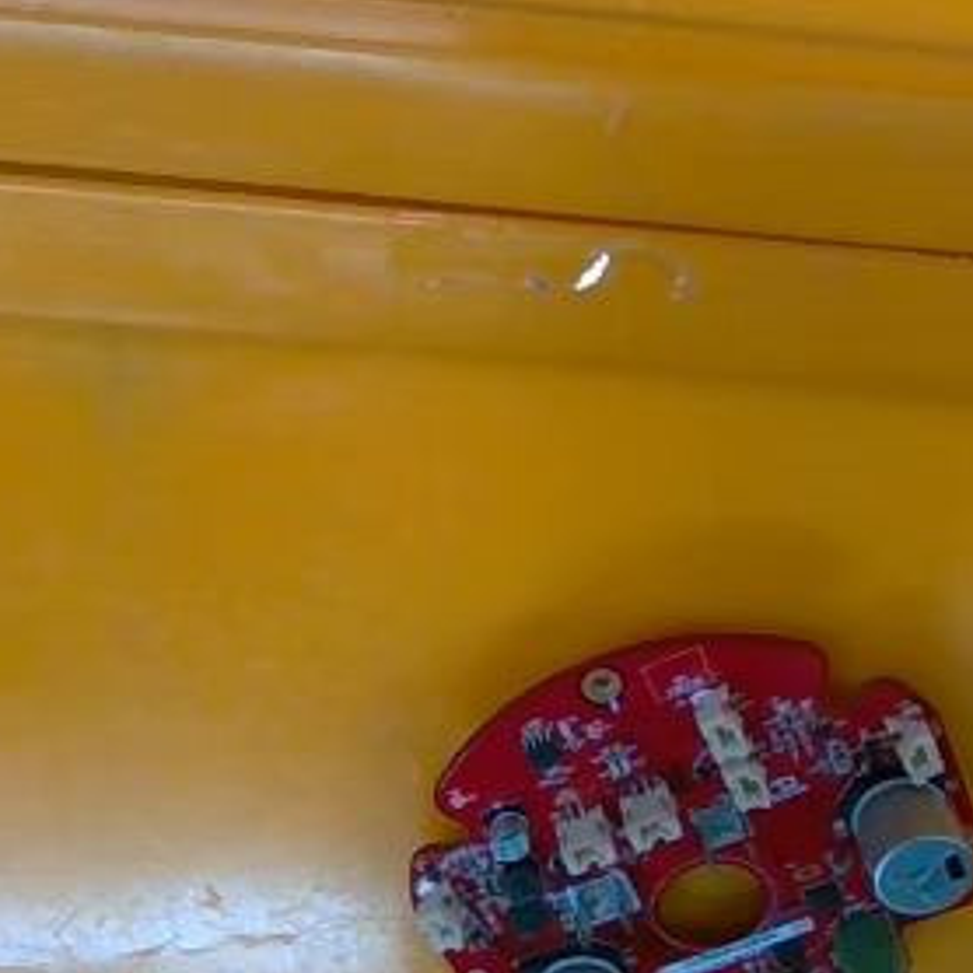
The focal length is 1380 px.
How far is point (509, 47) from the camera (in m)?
0.177
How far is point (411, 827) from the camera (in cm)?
23.7
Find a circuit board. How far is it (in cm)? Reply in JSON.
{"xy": [593, 803], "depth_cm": 22.2}
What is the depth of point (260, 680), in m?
0.229
